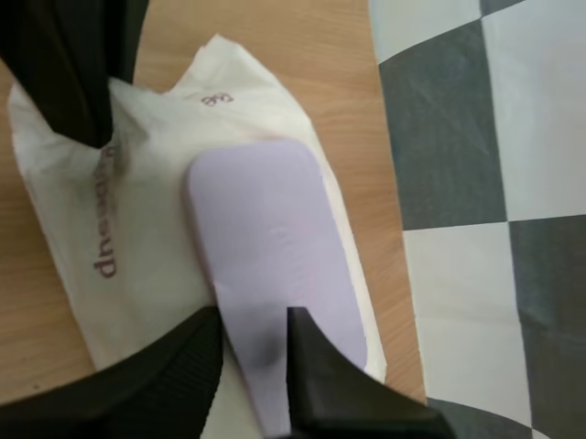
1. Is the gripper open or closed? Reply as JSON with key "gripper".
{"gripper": "open"}
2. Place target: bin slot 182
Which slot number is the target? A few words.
Slot 182
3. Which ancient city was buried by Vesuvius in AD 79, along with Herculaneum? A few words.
Pompeii
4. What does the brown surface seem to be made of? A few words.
Wood or wood-look material
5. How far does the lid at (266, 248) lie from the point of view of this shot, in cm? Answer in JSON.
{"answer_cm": 12.7}
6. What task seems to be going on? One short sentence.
The gripper seems to be handling a crinkly white bag with a rounded lavender object on it.
